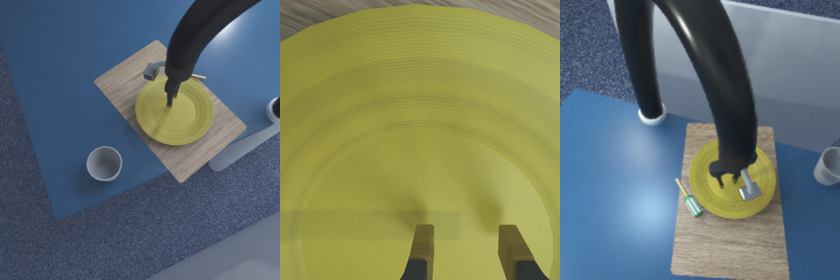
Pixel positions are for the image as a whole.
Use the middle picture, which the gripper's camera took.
the plate @ (430, 151) camera depth:
12 centimeters
closest to lens, pixel (465, 41) or pixel (366, 263):
pixel (465, 41)
distance camera to pixel (342, 125):
12 centimeters
distance between pixel (546, 215) and the plate @ (430, 151):
7 centimeters
camera range to pixel (458, 147):
12 centimeters
pixel (281, 6) range from camera:
12 centimeters
pixel (454, 179) camera distance:
12 centimeters
